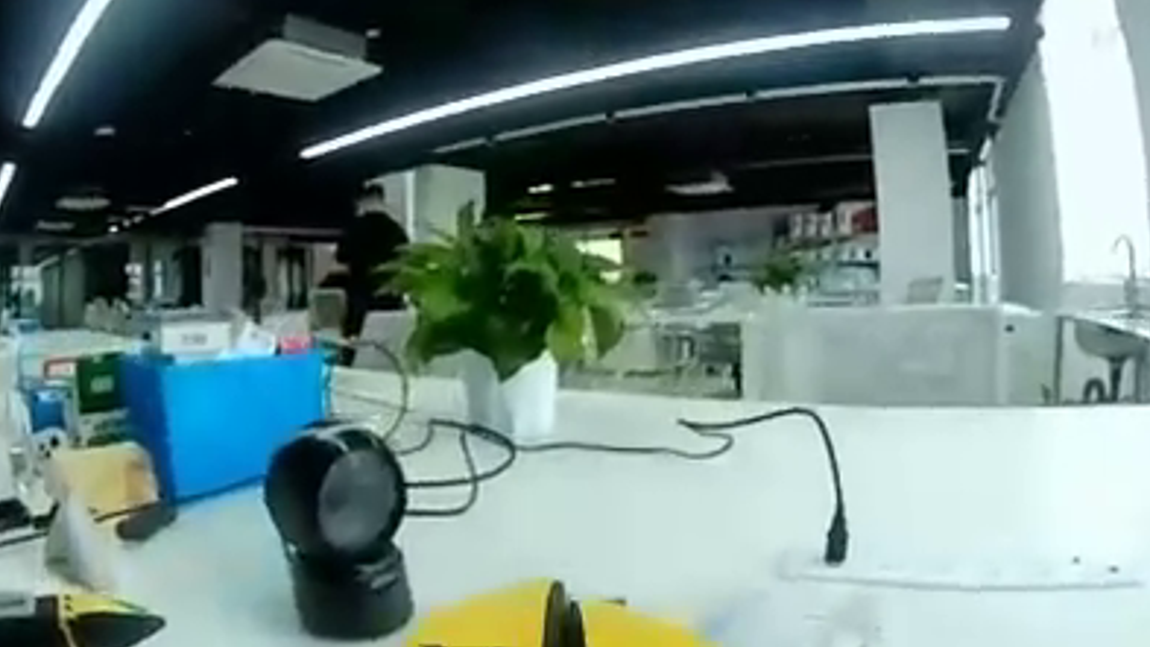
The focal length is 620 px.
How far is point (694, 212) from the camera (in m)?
5.320
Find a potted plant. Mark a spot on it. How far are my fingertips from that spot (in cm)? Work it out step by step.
Where the fingertips would meet: at (647, 547), depth ≈ 12.8 cm
Potted plant: at (510, 300), depth ≈ 81.7 cm
Ahead = object depth − fingertip depth = 81.7 − 12.8 = 68.9 cm
Right of the fingertips ≈ -12.4 cm
Down from the fingertips ≈ -4.7 cm
Total distance = √(ahead² + right² + down²) = √(68.9² + (-12.4)² + (-4.7)²) = 70.2 cm
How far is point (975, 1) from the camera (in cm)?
305.1
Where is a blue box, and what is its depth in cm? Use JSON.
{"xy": [212, 420], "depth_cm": 55.9}
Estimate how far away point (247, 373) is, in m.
0.600
